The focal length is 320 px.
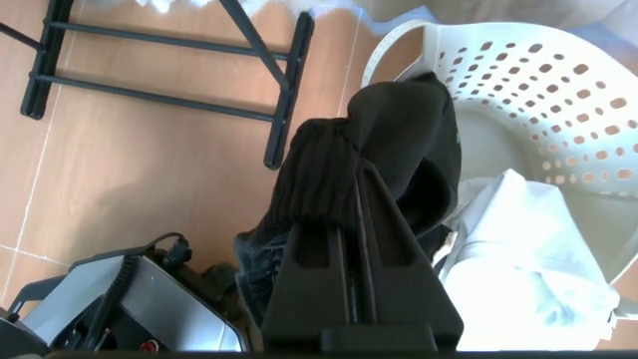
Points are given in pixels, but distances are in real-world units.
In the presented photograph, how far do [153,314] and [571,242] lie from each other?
66.9 centimetres

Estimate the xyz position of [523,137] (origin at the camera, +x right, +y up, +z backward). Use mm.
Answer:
(436, 95, -683)

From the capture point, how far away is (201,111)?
2.900 feet

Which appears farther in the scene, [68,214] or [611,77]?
[68,214]

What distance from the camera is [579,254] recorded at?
1.315ft

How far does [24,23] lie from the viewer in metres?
1.016

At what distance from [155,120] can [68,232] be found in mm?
411

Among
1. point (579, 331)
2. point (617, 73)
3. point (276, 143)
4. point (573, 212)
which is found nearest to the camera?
point (579, 331)

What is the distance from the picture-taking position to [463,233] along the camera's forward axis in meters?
0.448

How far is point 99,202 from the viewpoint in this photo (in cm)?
91.2

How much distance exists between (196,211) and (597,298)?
2.650 ft

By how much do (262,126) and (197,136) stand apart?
0.184 m

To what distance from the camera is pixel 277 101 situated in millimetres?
852

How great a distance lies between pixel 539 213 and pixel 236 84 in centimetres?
74.5

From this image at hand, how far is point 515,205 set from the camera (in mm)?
459

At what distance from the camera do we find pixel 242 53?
874 millimetres

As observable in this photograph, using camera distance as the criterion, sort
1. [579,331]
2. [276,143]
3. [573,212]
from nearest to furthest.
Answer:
[579,331]
[573,212]
[276,143]

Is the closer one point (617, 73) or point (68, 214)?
point (617, 73)

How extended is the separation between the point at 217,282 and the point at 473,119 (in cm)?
68.0

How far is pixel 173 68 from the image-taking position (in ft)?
2.987

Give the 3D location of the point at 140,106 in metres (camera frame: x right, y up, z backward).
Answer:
(-0.505, 0.215, -0.917)

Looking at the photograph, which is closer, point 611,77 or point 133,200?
point 611,77

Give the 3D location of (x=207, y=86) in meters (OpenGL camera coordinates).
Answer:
(-0.302, 0.262, -0.889)
